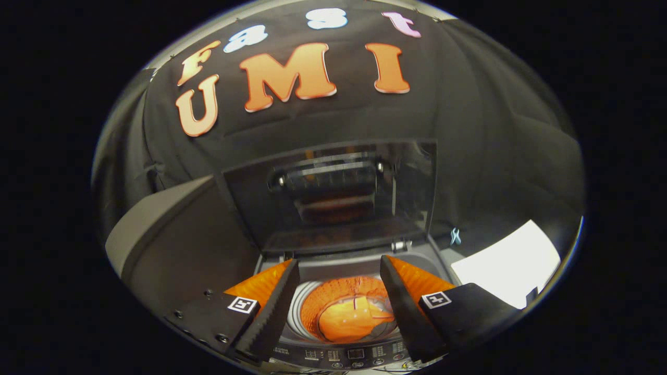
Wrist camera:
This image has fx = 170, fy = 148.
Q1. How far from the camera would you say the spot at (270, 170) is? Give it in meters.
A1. ~0.261 meters.

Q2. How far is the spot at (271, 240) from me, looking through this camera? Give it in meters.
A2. ~0.324 meters.

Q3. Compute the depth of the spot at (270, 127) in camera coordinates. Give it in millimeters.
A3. ~589 millimeters.

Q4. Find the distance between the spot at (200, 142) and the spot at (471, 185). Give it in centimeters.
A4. ~156.5 centimeters.

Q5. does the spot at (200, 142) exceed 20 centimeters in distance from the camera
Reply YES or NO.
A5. YES.

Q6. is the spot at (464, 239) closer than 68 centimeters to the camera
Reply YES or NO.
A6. NO.

